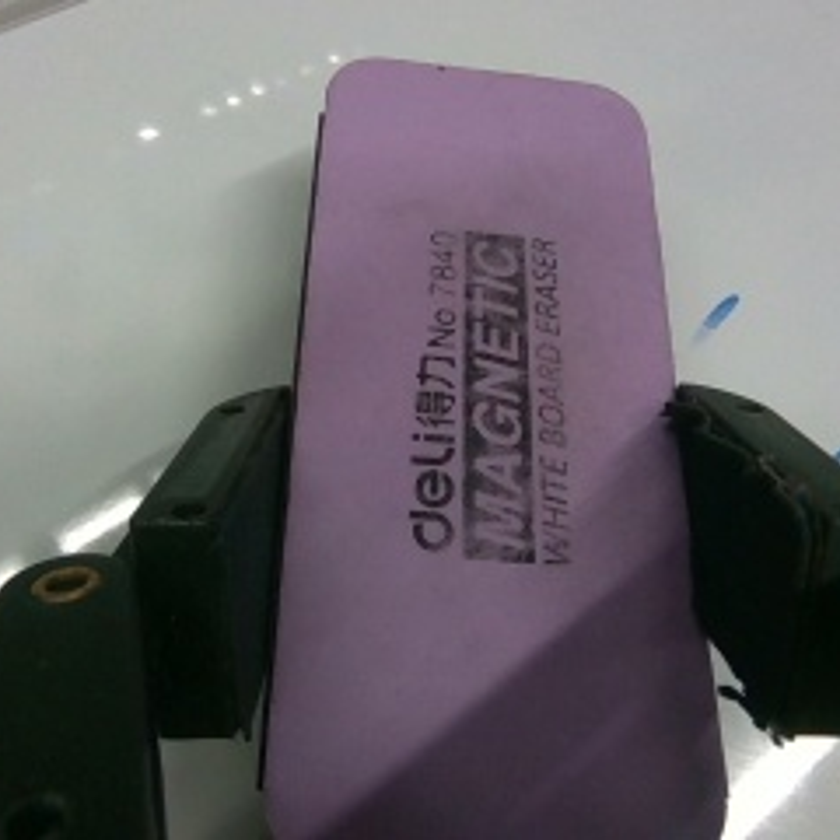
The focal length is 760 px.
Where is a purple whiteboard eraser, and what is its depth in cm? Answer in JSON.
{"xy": [495, 687], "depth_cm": 7.8}
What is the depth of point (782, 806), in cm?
11.0
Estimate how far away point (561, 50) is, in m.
0.164
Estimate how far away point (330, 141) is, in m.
0.103
